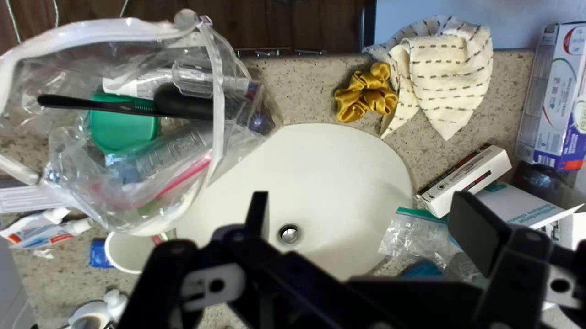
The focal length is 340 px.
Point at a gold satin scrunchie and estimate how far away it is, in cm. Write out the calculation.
Pixel: (365, 95)
Endpoints: (334, 96), (391, 88)
Size in the image = sqrt((391 - 334)^2 + (96 - 88)^2) = 58 px
Actual size: about 8.7 cm
Depth = focal length * actual size / size in the image = 340 * 8.7 / 58 = 51.0 cm
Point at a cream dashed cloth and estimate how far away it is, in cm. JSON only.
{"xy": [446, 82], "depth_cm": 48.6}
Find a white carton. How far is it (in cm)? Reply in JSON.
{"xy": [467, 178], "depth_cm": 56.9}
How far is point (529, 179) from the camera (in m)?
0.590
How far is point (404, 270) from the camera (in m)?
0.659
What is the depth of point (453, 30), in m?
0.485
